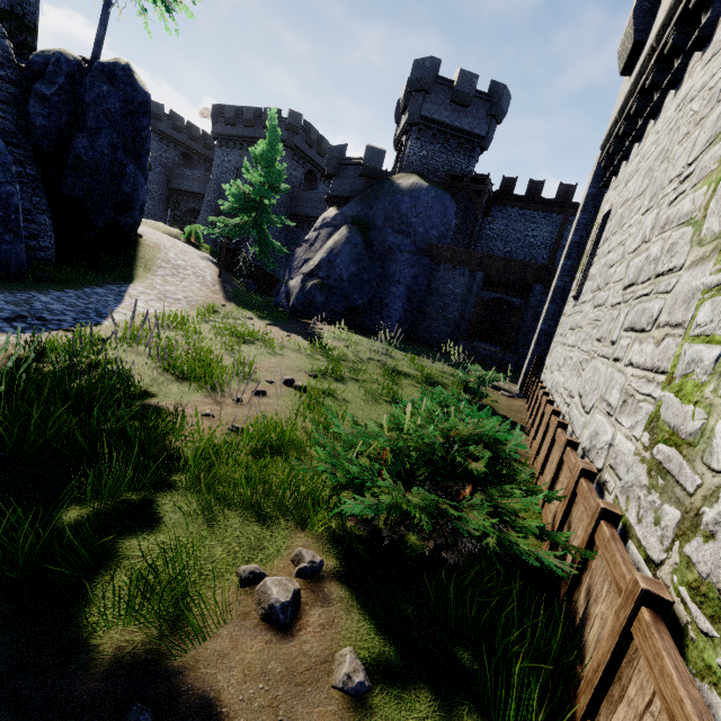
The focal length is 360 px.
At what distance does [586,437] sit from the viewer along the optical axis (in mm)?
4895

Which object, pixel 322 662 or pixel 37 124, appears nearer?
pixel 322 662

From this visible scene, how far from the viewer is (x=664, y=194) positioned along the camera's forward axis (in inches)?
199

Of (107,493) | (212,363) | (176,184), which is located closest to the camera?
(107,493)

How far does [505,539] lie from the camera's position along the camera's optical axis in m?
2.95

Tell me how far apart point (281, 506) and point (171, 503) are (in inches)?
40.5

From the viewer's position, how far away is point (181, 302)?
14.2 m

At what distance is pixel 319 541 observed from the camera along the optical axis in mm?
3285

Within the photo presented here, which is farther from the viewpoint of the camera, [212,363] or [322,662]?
[212,363]

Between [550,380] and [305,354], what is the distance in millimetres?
7089

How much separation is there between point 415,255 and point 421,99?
1096 cm

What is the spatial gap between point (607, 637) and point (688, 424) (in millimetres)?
1517

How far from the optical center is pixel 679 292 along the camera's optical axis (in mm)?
3482

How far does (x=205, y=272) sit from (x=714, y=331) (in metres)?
20.0

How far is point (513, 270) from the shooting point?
65.1 ft

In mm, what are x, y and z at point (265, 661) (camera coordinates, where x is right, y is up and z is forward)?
(-600, -1900, 2273)

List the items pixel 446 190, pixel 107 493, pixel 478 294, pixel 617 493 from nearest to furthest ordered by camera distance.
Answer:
pixel 107 493
pixel 617 493
pixel 478 294
pixel 446 190

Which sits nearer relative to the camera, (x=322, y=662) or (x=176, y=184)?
(x=322, y=662)

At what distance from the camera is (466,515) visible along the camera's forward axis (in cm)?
304

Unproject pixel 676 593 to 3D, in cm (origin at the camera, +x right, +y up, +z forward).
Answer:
(184, -135, 210)

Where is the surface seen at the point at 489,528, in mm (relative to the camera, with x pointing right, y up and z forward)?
(1050, -1371, 2936)

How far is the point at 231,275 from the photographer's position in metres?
23.7

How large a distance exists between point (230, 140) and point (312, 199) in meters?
12.0
